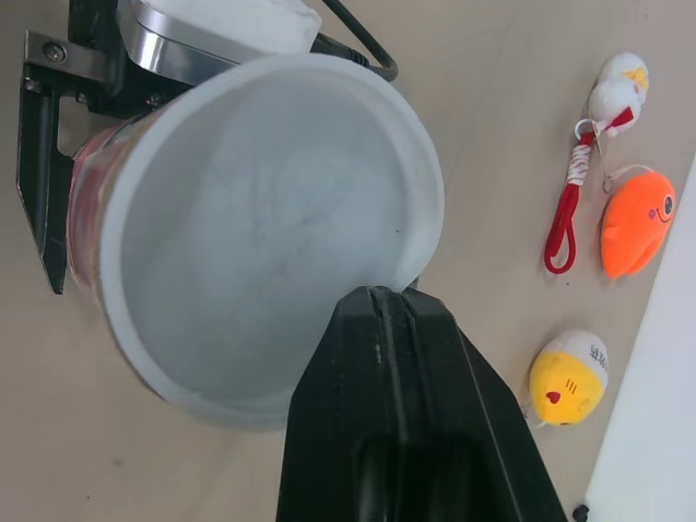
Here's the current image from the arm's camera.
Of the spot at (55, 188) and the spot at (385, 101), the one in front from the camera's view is the spot at (385, 101).
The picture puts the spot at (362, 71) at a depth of 0.09 meters.
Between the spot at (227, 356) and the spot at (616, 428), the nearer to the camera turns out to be the spot at (227, 356).
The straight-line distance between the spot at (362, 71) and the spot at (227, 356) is 0.07 meters.
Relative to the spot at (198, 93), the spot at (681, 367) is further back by 0.41 meters.
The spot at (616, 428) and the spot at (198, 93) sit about 0.60 meters from each other.
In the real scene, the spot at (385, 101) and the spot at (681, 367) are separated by 0.56 meters, point to point.
